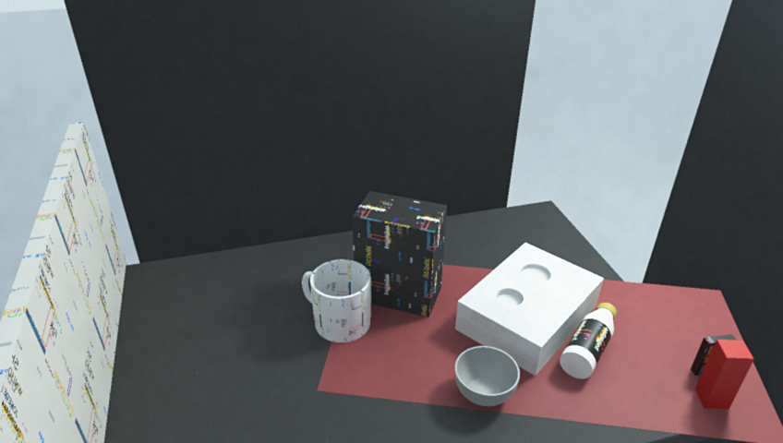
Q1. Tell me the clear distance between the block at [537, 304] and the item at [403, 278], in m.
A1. 0.046

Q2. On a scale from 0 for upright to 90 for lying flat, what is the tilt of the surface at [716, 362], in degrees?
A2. 0

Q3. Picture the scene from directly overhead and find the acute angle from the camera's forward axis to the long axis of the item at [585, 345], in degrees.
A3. 34

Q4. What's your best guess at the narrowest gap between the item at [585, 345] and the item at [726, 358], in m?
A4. 0.127

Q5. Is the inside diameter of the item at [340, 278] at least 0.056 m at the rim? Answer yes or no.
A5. Yes

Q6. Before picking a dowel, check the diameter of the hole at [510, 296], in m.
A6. 0.041

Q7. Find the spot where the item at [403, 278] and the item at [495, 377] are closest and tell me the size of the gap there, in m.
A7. 0.119

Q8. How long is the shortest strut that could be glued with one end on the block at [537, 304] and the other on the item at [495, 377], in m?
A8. 0.030

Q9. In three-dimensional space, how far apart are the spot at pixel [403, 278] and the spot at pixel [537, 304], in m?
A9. 0.208

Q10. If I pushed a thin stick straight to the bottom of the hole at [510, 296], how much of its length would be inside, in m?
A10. 0.013

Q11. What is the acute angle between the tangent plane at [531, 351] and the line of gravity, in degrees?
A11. 0

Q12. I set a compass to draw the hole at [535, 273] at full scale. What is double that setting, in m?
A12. 0.048

